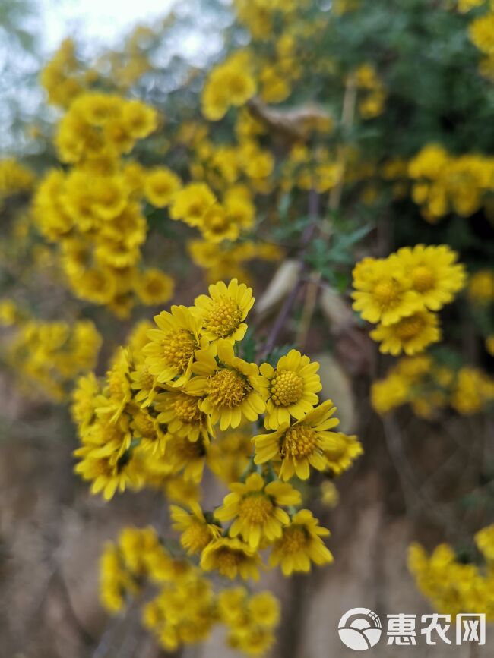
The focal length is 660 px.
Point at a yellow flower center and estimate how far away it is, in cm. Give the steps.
Position in the image: (227, 388)
Opposite edges: (207, 387), (251, 390)
Span in pixels = √((251 - 207)² + (390 - 387)²) = 44 px
True span ≈ 1.1 cm
Distance = focal length × true span / span in pixels = 660 × 1.1 / 44 = 16.5 cm
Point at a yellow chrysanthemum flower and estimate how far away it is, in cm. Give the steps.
Position in the image: (227, 386)
Opposite edges: (200, 350), (254, 421)
Span in pixels = √((254 - 200)² + (421 - 350)²) = 89 px
True span ≈ 2.3 cm
Distance = focal length × true span / span in pixels = 660 × 2.3 / 89 = 17.1 cm
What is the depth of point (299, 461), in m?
0.17
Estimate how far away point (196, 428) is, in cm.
17.4
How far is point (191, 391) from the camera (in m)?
0.17
